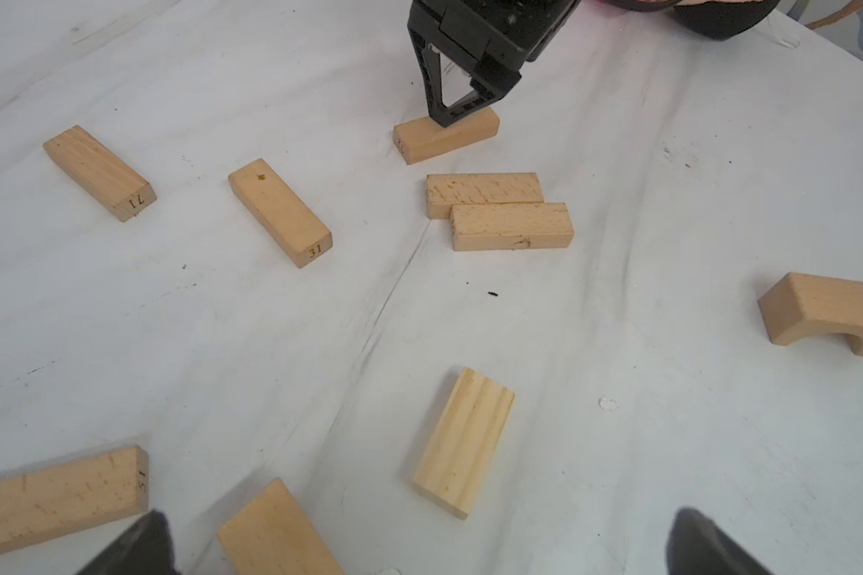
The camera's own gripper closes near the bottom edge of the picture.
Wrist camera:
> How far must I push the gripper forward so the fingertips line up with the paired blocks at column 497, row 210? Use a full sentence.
Only counting the approach direction, the paired blocks at column 497, row 210 is forward of the fingertip plane by 235 mm.
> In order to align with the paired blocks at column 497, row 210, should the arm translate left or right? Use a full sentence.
To reach the paired blocks at column 497, row 210, the hand has to go right.
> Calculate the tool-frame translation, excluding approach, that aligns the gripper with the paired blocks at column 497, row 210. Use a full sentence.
The alignment correction needed for the paired blocks at column 497, row 210 in the tool frame is 51 mm to the right and 33 mm down.
